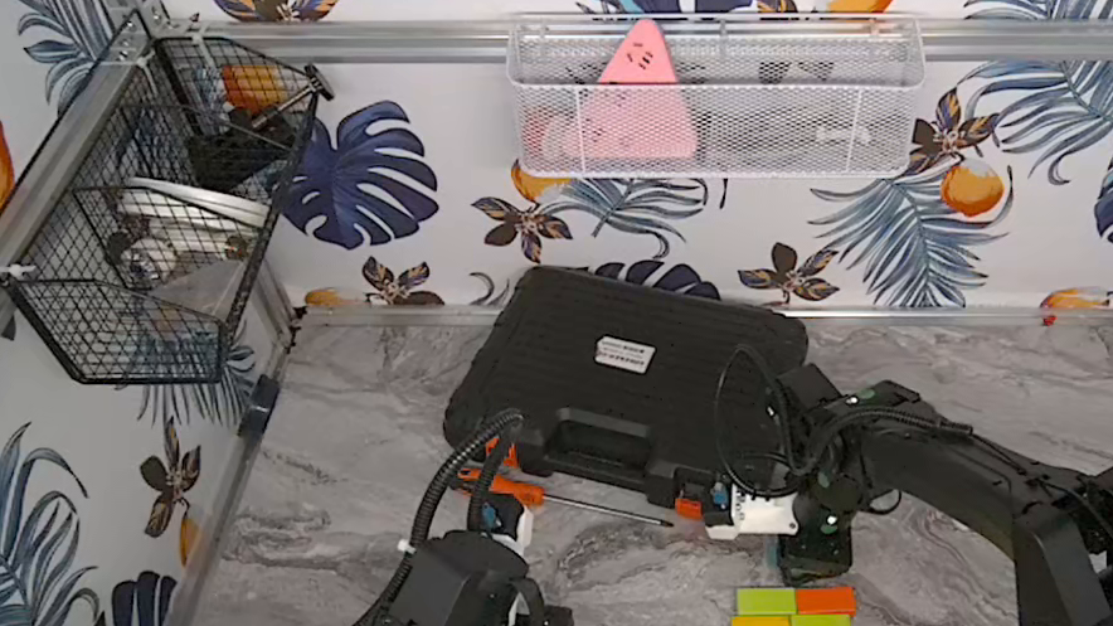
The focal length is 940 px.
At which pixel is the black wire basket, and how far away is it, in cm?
(136, 243), 84.8 cm
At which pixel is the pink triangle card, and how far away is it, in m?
(637, 96), 0.940 m
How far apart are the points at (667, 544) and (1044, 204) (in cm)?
61.8
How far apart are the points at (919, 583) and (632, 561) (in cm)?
30.7
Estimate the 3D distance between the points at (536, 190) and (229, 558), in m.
0.545
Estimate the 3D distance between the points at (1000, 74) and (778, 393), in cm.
45.8
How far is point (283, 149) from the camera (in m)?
0.891
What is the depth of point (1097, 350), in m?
1.213
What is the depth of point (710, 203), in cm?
115.0
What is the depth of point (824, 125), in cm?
96.9
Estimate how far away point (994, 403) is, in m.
1.161
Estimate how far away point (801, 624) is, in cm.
94.9
